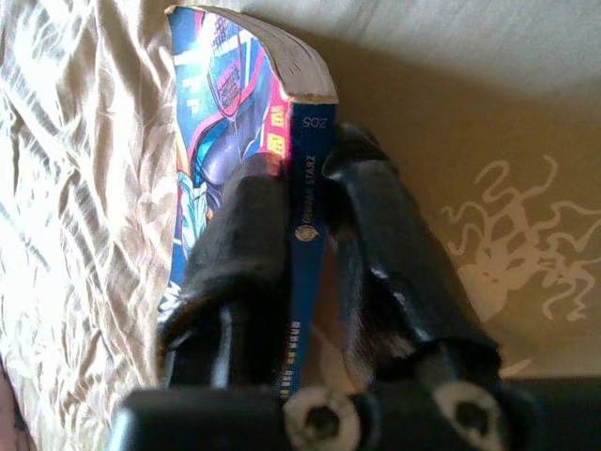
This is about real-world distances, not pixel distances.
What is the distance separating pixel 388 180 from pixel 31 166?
426mm

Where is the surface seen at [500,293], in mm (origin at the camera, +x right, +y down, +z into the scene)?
(67, 24, 121)

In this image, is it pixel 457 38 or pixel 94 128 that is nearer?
pixel 457 38

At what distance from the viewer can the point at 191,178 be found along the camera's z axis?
21.5 cm

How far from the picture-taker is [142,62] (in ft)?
0.767

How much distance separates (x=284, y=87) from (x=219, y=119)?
3.51 inches

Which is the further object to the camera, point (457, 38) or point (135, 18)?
point (135, 18)

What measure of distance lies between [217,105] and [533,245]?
5.29 inches

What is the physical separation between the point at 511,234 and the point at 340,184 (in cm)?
7.0

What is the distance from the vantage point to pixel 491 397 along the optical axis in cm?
5.9

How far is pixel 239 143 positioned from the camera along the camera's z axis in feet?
0.470

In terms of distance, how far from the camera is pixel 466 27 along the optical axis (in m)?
0.107

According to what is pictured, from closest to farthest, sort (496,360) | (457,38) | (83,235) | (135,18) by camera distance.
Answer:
1. (496,360)
2. (457,38)
3. (135,18)
4. (83,235)

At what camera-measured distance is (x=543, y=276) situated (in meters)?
0.113

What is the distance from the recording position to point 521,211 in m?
0.110

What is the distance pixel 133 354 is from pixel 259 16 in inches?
11.04

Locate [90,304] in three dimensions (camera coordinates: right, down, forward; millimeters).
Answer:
(-192, 78, 348)

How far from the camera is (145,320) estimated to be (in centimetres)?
29.2

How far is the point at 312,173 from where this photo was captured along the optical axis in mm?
86

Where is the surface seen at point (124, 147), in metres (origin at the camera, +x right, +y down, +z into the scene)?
(-0.120, -0.052, 0.261)

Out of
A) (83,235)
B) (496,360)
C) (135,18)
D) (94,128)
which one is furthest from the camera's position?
(83,235)

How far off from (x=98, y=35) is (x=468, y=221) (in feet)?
0.881
